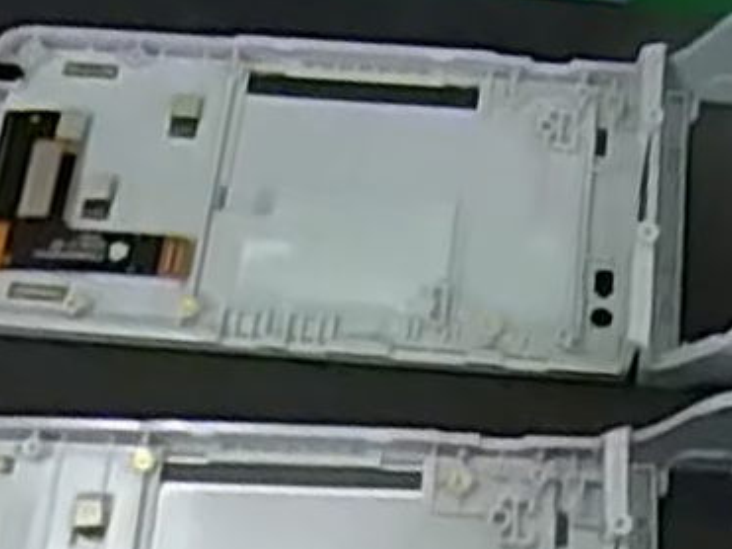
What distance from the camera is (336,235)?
346 mm

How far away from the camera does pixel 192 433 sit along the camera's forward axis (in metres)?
0.325

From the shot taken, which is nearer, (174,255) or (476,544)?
(476,544)

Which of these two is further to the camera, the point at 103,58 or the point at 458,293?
the point at 103,58

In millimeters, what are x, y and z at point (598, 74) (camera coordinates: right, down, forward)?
(57, -49, 355)

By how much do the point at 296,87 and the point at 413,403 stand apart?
9.4 centimetres

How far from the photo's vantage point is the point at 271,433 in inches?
12.77

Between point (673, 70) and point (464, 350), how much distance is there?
0.282 ft

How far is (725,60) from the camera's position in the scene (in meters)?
0.351

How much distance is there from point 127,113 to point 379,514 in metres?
0.122

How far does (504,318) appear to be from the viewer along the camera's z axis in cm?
33.0

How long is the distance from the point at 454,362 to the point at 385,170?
0.180ft

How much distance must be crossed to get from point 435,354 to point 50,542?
9.2cm

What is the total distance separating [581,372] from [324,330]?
0.193ft

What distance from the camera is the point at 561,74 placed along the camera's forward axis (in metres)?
0.356

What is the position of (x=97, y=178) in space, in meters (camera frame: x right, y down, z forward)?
(-0.064, -0.023, 0.357)

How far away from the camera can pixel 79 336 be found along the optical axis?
341 millimetres

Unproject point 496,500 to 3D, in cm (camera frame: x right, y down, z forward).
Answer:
(2.8, 4.8, 30.9)

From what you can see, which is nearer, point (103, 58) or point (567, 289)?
point (567, 289)

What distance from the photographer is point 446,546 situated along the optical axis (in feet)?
1.005

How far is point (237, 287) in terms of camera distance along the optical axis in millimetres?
340
